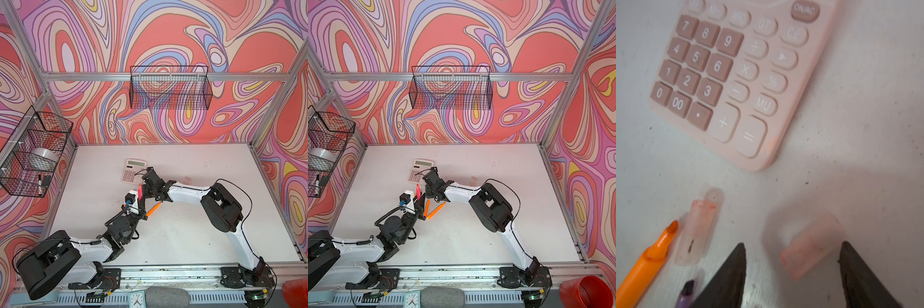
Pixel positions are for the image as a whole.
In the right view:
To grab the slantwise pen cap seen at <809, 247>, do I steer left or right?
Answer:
right
